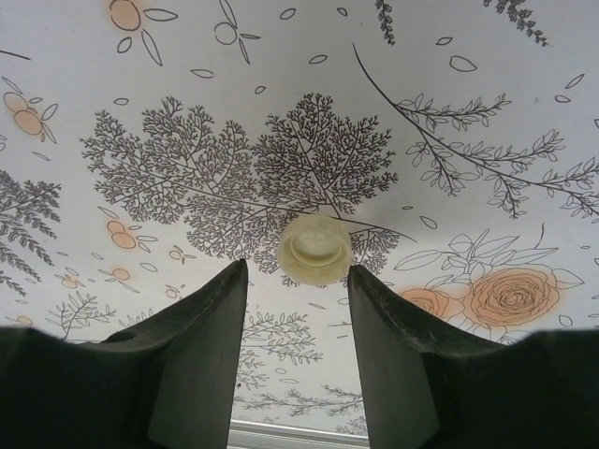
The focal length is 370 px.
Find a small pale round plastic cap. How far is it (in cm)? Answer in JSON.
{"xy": [314, 248], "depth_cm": 15.4}
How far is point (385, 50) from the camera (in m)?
0.111
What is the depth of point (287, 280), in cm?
17.4
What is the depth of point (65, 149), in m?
0.144
